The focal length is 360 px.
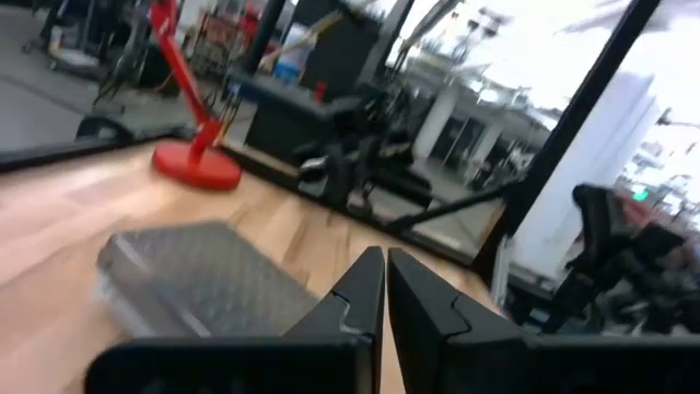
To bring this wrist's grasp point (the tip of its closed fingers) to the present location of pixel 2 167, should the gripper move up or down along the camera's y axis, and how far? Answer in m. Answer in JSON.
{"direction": "up", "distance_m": 0.051}

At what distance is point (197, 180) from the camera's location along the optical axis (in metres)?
0.469

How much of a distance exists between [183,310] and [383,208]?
1.693 feet

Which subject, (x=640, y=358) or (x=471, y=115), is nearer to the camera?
(x=640, y=358)

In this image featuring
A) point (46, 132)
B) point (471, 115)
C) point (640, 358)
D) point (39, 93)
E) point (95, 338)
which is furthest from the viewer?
point (471, 115)

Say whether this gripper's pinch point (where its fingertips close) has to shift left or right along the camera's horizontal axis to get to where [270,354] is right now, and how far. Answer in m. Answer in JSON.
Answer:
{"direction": "left", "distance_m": 0.018}

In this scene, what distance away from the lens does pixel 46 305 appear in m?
0.237

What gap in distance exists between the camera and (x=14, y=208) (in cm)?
30.2

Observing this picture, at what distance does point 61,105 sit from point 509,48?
151.12 inches

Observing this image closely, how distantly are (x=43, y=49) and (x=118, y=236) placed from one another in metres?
3.897

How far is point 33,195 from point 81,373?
206mm

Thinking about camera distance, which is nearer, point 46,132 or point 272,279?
point 272,279

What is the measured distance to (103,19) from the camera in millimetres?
2890

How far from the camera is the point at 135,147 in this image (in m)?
0.495

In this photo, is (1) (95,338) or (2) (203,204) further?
(2) (203,204)

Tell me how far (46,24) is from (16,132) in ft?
5.815

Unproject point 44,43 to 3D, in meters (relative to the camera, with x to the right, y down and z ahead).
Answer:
(-2.608, -1.336, 2.964)

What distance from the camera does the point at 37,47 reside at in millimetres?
2987

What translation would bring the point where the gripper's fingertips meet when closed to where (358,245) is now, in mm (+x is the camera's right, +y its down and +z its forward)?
(-2, 46, 413)

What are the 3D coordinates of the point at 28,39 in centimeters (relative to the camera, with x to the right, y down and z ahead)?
(-275.1, -137.1, 298.2)

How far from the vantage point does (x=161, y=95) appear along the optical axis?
3.115 m

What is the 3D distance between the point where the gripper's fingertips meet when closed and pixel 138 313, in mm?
220

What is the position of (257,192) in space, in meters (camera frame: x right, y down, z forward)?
(-0.145, -0.014, 0.538)

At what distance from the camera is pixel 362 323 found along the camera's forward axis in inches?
2.43

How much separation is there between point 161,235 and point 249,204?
0.212 metres

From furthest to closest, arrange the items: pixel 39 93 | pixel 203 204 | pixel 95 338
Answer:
pixel 39 93 > pixel 203 204 > pixel 95 338

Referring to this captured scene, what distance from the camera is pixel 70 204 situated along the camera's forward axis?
33.5 centimetres
